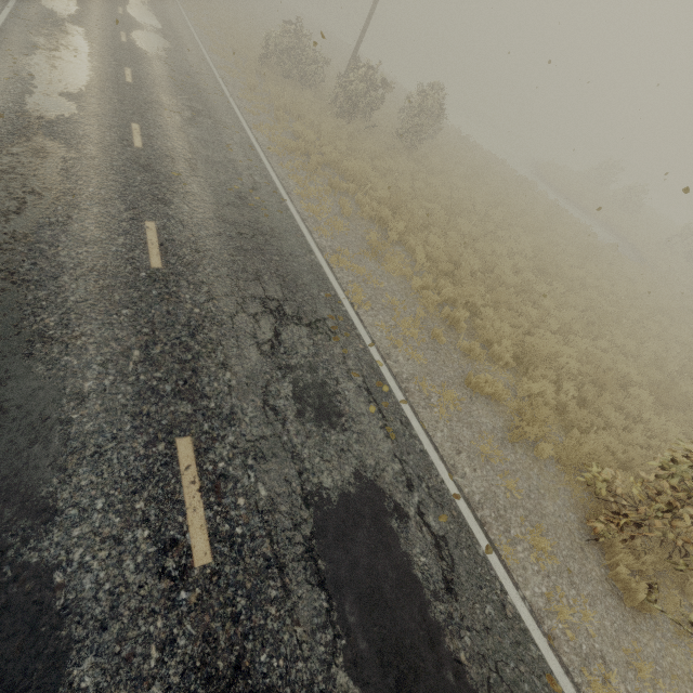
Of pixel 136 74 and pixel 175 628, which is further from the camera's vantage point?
pixel 136 74

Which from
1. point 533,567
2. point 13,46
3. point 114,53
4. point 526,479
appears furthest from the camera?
point 114,53

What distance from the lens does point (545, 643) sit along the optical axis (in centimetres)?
438

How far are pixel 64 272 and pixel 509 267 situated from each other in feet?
38.9

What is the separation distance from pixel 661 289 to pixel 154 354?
21990 mm

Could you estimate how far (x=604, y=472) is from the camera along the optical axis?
20.9ft

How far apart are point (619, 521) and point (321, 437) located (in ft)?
16.1

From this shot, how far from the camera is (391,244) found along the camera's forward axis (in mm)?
10820

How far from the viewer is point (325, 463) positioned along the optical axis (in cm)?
489

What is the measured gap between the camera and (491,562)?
15.9 feet

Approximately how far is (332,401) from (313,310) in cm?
220

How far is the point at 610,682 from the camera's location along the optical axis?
4469 millimetres

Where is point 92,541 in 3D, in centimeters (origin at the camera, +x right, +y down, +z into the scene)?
(-255, 196, 348)

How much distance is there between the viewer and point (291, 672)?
10.9ft

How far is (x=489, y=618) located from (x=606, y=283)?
14.2 metres

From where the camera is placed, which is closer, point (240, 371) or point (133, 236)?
point (240, 371)

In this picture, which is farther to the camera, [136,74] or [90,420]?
[136,74]

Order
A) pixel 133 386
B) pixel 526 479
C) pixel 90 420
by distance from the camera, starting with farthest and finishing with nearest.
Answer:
pixel 526 479, pixel 133 386, pixel 90 420

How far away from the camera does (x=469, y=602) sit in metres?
4.35

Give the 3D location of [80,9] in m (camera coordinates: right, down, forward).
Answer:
(-11.83, -15.00, 15.41)

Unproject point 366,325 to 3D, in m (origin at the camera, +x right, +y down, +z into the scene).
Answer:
(0.44, -0.46, 7.60)

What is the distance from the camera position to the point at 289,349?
6.12 meters

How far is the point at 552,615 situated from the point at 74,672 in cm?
554
